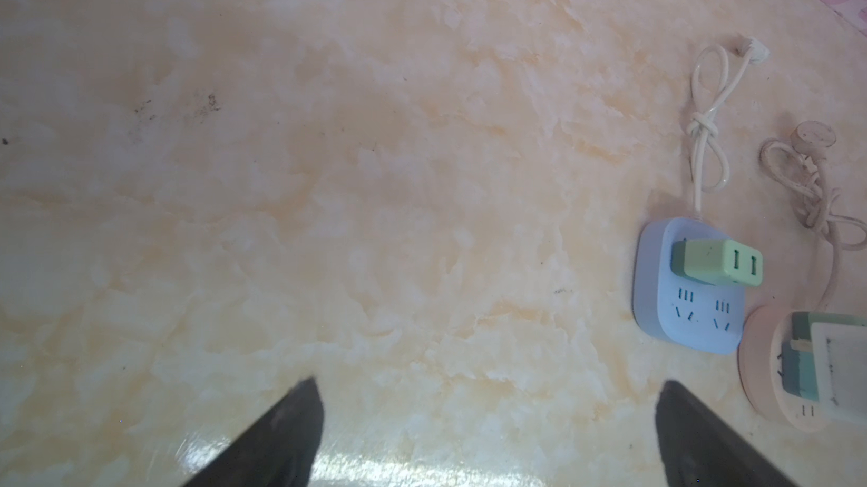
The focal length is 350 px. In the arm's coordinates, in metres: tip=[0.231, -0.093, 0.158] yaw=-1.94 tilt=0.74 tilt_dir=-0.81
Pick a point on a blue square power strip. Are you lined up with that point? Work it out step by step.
Blue square power strip: pixel (690, 312)
Where the gripper would land if lowered vertically: (396, 327)
Offset right in the image ≈ 0.229 m
Offset up in the image ≈ 0.002 m
Image right, in the arm's axes = (cos(yaw), sin(yaw)) = (cos(-1.94), sin(-1.94)) = (-0.361, -0.933)
Image up, in the arm's axes = (-sin(yaw), cos(yaw)) = (0.933, -0.361)
Move = offset right × image right + offset up × image up = 0.229 × (-0.361, -0.933) + 0.002 × (0.933, -0.361) = (-0.081, -0.214) m
Goal = tip + move = (0.231, -0.093) + (-0.081, -0.214) = (0.150, -0.307) m
Length of the move = √((-0.081)² + (-0.214)²) = 0.229 m
Lined up (within 0.02 m)? 0.229 ≥ 0.02, so no
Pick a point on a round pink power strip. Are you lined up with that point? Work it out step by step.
Round pink power strip: pixel (781, 407)
Where the gripper would land if lowered vertically: (396, 327)
Offset right in the image ≈ 0.330 m
Offset up in the image ≈ -0.077 m
Image right, in the arm's axes = (cos(yaw), sin(yaw)) = (cos(-1.94), sin(-1.94)) = (-0.361, -0.933)
Image up, in the arm's axes = (-sin(yaw), cos(yaw)) = (0.933, -0.361)
Move = offset right × image right + offset up × image up = 0.330 × (-0.361, -0.933) + (-0.077) × (0.933, -0.361) = (-0.191, -0.280) m
Goal = tip + move = (0.231, -0.093) + (-0.191, -0.280) = (0.040, -0.373) m
Length of the move = √((-0.191)² + (-0.280)²) = 0.339 m
Lined up (within 0.02 m)? 0.339 ≥ 0.02, so no
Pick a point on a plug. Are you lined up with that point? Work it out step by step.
Plug: pixel (718, 262)
Where the gripper would land if lowered vertically: (396, 327)
Offset right in the image ≈ 0.209 m
Offset up in the image ≈ 0.038 m
Image right, in the arm's axes = (cos(yaw), sin(yaw)) = (cos(-1.94), sin(-1.94)) = (-0.361, -0.933)
Image up, in the arm's axes = (-sin(yaw), cos(yaw)) = (0.933, -0.361)
Move = offset right × image right + offset up × image up = 0.209 × (-0.361, -0.933) + 0.038 × (0.933, -0.361) = (-0.040, -0.209) m
Goal = tip + move = (0.231, -0.093) + (-0.040, -0.209) = (0.191, -0.302) m
Length of the move = √((-0.040)² + (-0.209)²) = 0.213 m
Lined up (within 0.02 m)? 0.213 ≥ 0.02, so no
